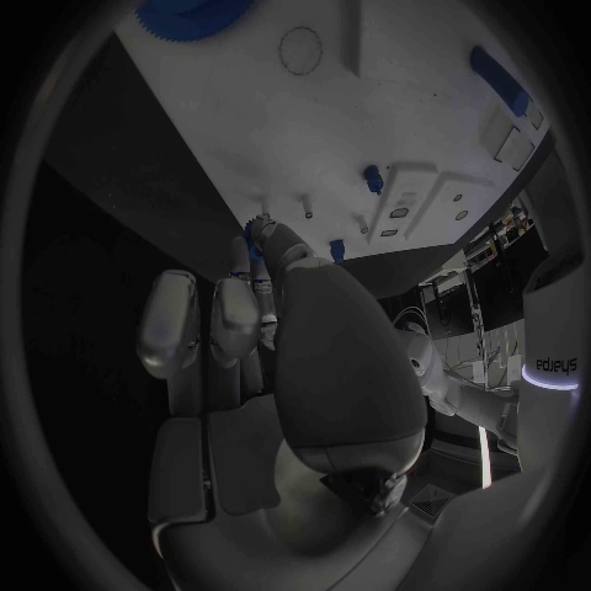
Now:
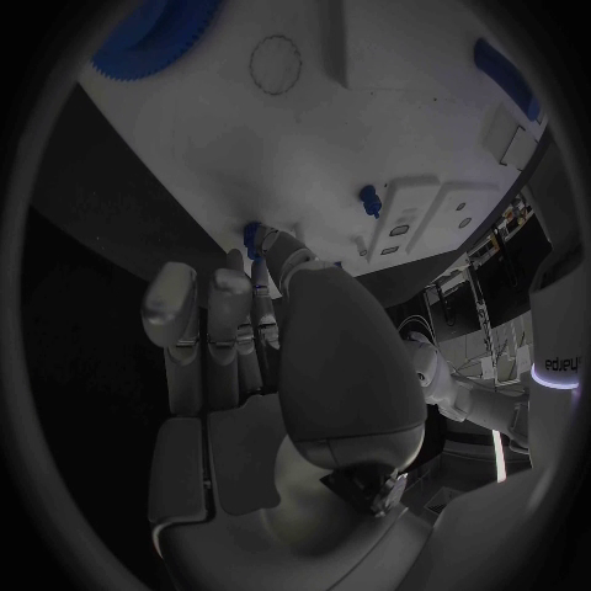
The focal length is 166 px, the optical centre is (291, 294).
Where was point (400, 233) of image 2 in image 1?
[400, 216]
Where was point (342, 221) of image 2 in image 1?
[347, 197]
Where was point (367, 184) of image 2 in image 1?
[371, 164]
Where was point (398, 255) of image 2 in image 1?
[397, 239]
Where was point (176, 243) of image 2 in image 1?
[189, 205]
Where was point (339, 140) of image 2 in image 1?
[349, 122]
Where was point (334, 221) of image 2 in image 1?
[339, 196]
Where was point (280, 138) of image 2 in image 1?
[298, 113]
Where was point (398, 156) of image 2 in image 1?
[400, 142]
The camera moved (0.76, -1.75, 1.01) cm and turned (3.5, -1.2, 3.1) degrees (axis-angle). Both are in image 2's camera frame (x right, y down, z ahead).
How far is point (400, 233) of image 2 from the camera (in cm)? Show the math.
Same point in image 1: (400, 216)
Lens distortion: too large to triangulate
Estimated depth ≈ 16.0 cm
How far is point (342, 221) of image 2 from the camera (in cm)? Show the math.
Same point in image 1: (347, 197)
Lens distortion: too large to triangulate
Estimated depth ≈ 14.7 cm
